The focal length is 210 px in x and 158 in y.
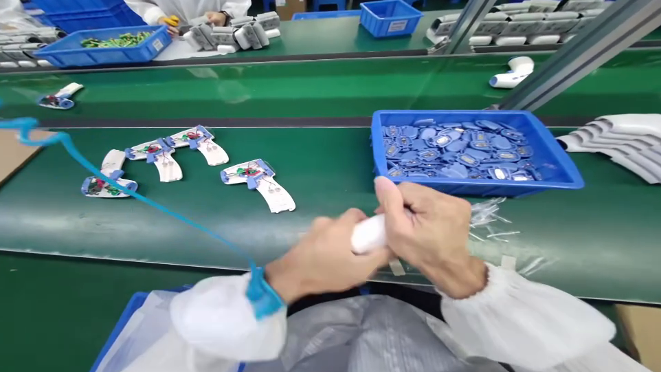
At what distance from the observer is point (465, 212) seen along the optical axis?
21.4 centimetres

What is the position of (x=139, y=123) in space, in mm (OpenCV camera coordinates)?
(-930, -405, 872)

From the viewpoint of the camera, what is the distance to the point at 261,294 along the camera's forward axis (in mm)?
194

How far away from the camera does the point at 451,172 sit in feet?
1.153

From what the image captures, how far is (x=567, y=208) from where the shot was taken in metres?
0.410

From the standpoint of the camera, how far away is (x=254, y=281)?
0.200 meters

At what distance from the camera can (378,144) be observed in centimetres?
34.7

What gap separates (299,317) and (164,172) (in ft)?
1.433

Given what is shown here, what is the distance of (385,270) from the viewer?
1.064 ft

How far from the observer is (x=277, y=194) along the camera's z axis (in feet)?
1.156

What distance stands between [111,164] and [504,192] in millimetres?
698

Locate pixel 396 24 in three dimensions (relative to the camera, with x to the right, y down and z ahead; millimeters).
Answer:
(191, -625, 607)

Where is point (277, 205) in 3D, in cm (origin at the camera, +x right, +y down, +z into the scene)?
(-8.8, 4.1, 34.4)

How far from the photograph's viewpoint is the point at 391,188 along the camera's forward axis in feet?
0.732

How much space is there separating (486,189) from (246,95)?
1197mm

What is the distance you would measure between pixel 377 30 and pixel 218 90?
2.777 feet
